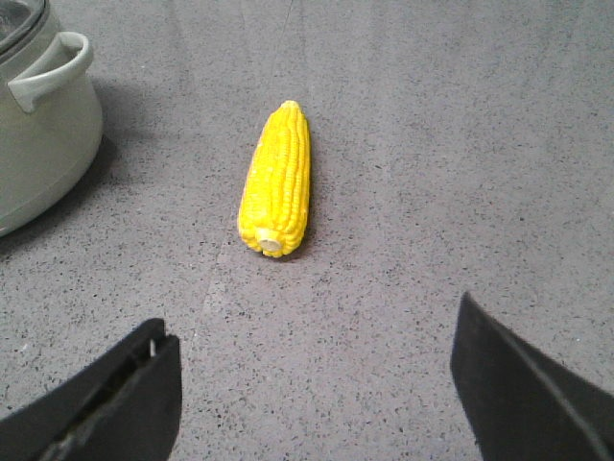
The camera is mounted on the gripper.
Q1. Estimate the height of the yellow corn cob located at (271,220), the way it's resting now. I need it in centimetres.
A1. 5

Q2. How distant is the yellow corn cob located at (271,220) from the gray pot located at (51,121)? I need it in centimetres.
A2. 18

